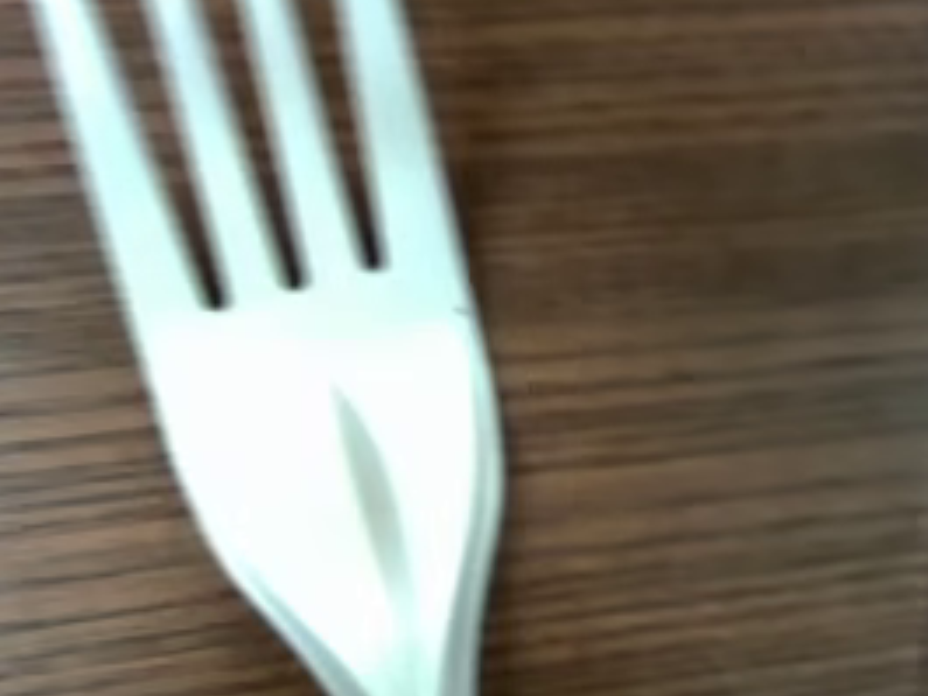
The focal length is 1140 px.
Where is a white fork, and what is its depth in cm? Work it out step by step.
Pixel: (323, 400)
Edges: (191, 503), (497, 414)
Apparent size = sqrt((497 - 191)^2 + (503 - 414)^2) = 319 px
Real size ≈ 2.7 cm
Distance = focal length * real size / apparent size = 1140 * 2.7 / 319 = 9.6 cm
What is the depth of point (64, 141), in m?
0.091
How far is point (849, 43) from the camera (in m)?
0.098
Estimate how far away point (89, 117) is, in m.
0.091
